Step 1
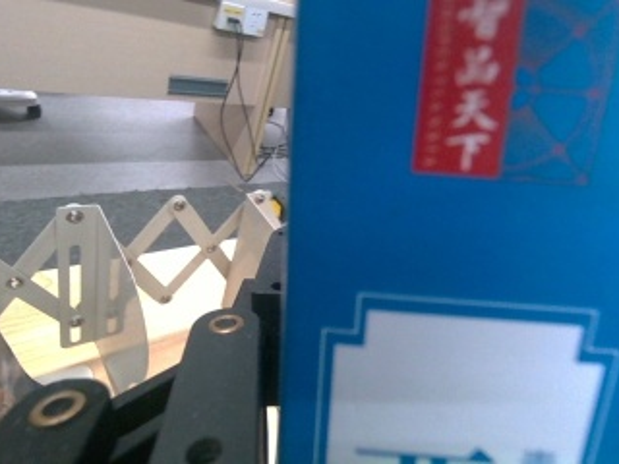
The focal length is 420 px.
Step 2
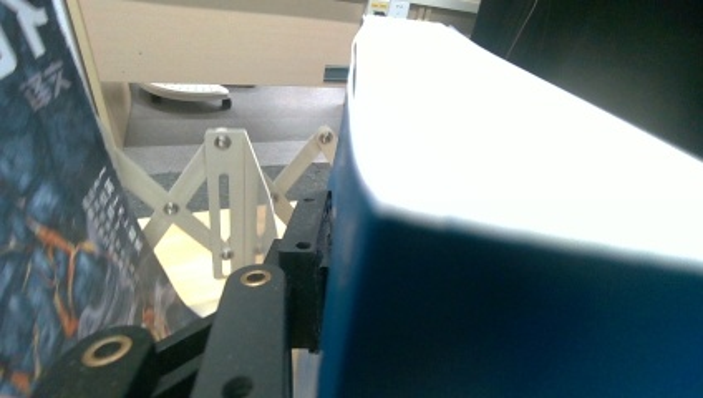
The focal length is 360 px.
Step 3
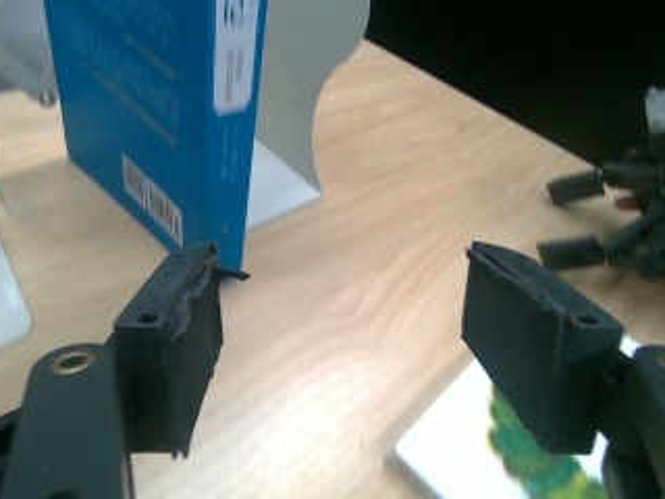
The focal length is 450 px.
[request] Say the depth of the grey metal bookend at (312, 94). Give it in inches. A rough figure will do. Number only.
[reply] 13
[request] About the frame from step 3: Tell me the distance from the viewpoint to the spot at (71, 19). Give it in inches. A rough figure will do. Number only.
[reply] 10
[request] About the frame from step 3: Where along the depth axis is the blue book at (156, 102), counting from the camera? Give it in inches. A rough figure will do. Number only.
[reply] 8
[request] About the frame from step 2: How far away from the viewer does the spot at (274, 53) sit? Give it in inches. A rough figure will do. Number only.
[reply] 52
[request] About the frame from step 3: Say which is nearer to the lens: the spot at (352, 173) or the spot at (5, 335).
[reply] spot at (5, 335)
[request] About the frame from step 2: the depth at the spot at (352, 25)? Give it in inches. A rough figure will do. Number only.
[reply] 53
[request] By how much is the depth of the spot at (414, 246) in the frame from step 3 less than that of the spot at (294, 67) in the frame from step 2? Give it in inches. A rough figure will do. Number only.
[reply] 41
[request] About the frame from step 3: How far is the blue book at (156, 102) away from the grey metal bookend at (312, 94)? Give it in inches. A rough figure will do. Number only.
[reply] 5
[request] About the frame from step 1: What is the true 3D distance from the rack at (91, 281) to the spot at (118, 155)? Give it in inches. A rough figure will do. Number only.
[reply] 61
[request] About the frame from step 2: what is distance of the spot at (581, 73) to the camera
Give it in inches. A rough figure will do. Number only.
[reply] 47
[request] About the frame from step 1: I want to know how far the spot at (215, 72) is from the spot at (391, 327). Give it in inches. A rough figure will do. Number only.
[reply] 63
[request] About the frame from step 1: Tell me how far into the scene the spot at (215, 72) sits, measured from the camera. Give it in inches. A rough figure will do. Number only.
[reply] 59
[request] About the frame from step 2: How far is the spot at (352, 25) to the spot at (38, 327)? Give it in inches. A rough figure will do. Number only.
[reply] 56
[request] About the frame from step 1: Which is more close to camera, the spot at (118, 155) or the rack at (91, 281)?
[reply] rack at (91, 281)
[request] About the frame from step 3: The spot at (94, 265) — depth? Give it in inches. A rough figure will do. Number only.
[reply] 11
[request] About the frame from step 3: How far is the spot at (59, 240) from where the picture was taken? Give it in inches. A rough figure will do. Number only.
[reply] 11
